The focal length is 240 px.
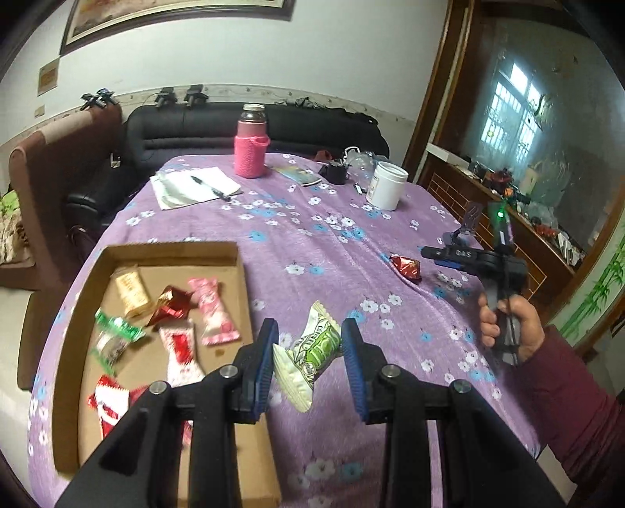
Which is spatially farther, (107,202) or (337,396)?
(107,202)

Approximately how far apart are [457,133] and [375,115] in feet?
2.164

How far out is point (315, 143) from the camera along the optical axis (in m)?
1.437

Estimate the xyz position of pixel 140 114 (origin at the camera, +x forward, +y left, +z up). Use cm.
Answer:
(102.1, 107.7, 94.5)

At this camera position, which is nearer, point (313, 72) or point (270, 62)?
point (270, 62)

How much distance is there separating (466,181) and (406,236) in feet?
3.118

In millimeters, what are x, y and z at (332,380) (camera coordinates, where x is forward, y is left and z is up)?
(233, -24, -125)

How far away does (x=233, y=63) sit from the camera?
3.713 feet

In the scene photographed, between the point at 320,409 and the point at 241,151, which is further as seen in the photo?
the point at 241,151

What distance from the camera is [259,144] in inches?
19.78

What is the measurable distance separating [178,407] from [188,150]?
1.509m

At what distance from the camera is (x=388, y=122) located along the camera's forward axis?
5.369 ft

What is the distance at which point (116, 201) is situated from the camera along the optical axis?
3.031 feet

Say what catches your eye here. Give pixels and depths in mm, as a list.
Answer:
- cardboard box (117, 258): 259 mm
- green snack packet (313, 348): 108 mm

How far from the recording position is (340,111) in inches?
57.44

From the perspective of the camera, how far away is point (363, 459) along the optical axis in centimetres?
16.7

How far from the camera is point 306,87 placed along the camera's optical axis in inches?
53.83

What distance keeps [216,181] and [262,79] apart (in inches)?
51.32
